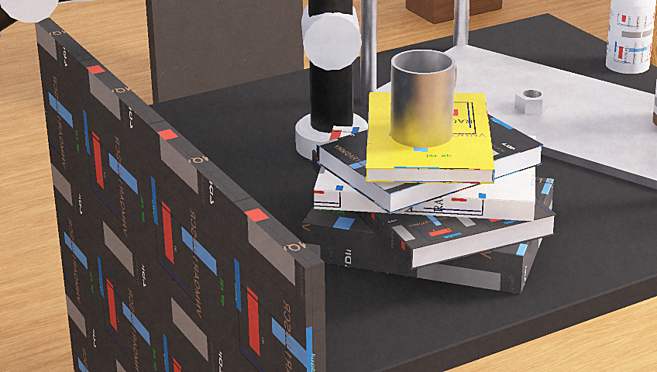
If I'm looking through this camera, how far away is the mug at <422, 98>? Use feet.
Roughly 4.8 feet from the viewpoint.
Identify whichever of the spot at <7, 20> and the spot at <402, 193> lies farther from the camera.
The spot at <7, 20>, it's more distant.
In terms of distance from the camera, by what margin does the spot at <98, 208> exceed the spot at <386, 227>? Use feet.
0.9 feet, approximately.
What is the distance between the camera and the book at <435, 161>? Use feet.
It's roughly 4.8 feet from the lens.
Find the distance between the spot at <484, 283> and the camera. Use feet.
Roughly 4.9 feet.
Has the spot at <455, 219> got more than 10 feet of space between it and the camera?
No
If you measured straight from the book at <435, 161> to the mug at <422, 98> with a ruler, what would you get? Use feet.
Close to 0.2 feet.
